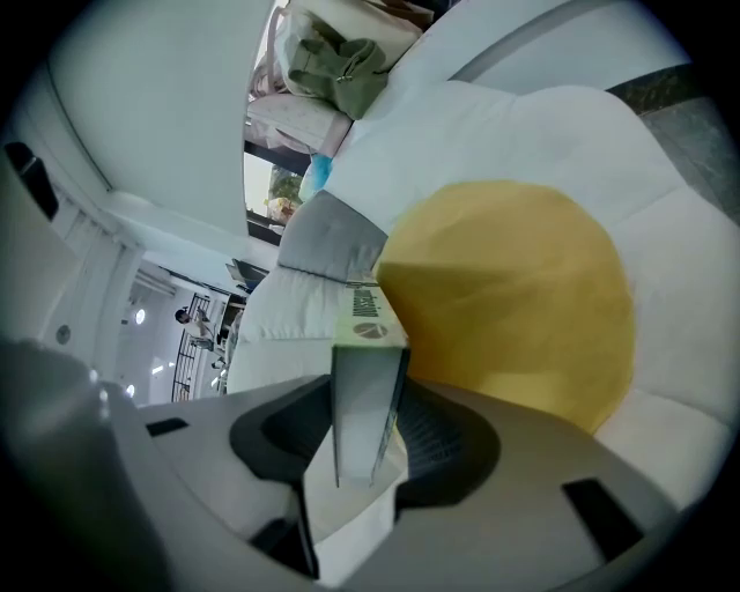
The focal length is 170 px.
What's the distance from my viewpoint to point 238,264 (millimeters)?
~1156 millimeters

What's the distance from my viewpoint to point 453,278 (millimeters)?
~170 millimeters

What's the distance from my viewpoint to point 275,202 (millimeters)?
~700 millimeters

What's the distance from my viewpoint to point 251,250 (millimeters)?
~1365 millimeters

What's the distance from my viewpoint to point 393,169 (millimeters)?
~291 millimeters

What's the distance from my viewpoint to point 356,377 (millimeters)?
~77 millimeters

